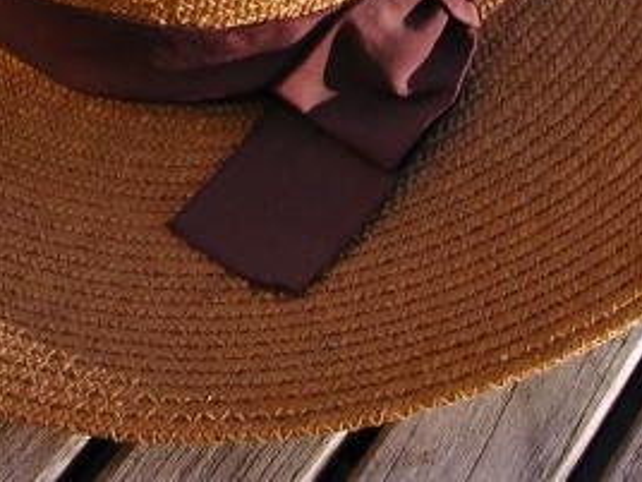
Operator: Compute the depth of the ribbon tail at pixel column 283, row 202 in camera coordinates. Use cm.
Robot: Around 75.4 centimeters.
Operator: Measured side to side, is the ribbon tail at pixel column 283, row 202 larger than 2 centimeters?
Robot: Yes
